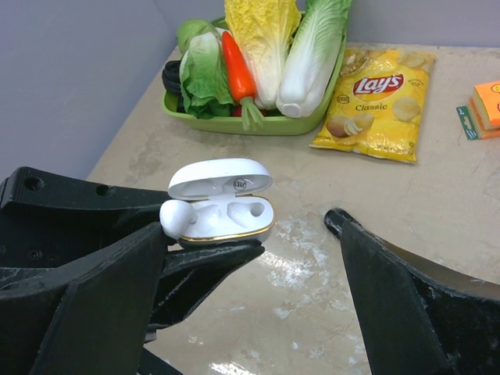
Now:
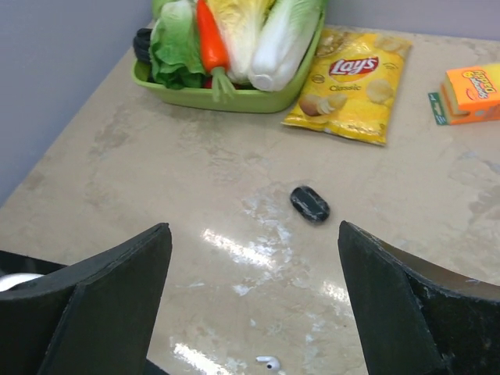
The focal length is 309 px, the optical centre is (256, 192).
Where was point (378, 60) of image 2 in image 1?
[403, 77]
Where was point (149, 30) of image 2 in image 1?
[177, 62]
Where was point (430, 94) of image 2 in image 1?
[459, 109]
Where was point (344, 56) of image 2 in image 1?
[367, 74]
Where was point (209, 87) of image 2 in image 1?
[238, 115]
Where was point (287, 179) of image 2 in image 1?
[319, 201]
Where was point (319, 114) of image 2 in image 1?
[347, 135]
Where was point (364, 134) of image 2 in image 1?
[394, 153]
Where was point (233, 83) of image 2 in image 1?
[261, 109]
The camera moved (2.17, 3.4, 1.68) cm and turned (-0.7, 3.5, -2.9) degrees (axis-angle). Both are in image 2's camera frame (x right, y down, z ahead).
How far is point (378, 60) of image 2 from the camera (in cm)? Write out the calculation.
In image 1: (403, 77)
Lens distortion: small
With the camera's turn undone = (403, 77) rotated by (0.7, -3.5, 2.9) degrees = (387, 83)
Shift in y = 83 - 60 = 23 px
Pixels from centre = 83 - 192 = -109 px
Depth = (focal length * move down - pixels from centre * move ahead) / shift = (309 * 3.4 - (-109) * 1.68) / 23 = (1050.6 - (-183.12)) / 23 = 1233.72 / 23 = 53.6 cm
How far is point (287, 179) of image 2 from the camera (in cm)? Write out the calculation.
In image 1: (319, 201)
Lens distortion: small
With the camera's turn undone = (319, 201) rotated by (0.7, -3.5, 2.9) degrees = (299, 200)
Shift in y = 200 - 179 = 21 px
Pixels from centre = 200 - 192 = 8 px
Depth = (focal length * move down - pixels from centre * move ahead) / shift = (309 * 3.4 - 8 * 1.68) / 21 = (1050.6 - 13.44) / 21 = 1037.16 / 21 = 49.4 cm
